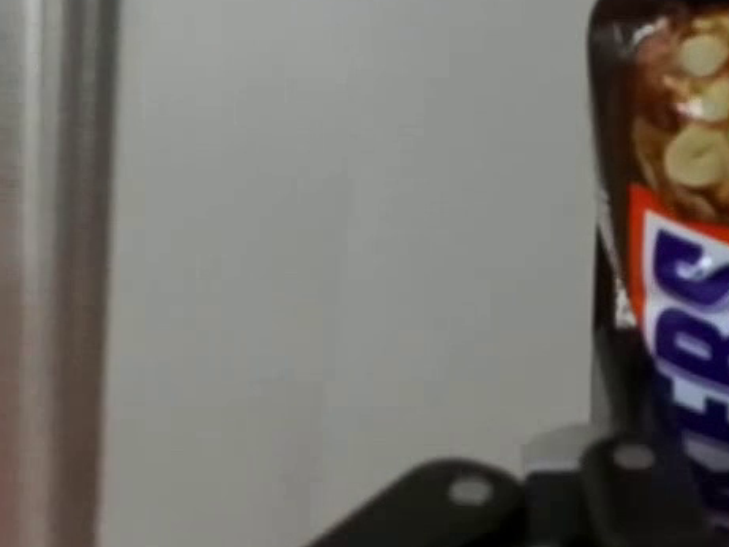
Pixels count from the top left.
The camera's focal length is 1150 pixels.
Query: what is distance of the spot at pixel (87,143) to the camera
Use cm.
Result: I'd estimate 23.2 cm.
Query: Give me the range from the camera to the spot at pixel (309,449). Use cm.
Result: Approximately 26.4 cm.
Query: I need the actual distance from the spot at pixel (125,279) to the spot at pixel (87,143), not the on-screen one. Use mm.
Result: About 30 mm apart.
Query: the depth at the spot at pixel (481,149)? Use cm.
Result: 23.3 cm.
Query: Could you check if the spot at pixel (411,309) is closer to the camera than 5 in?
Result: no
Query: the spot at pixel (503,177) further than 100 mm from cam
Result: yes
